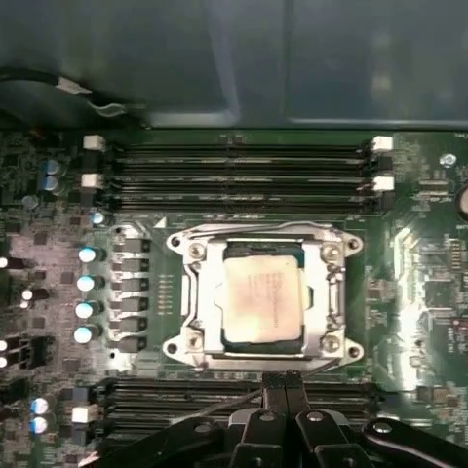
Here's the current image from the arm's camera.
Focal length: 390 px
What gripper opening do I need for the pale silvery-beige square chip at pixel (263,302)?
39mm

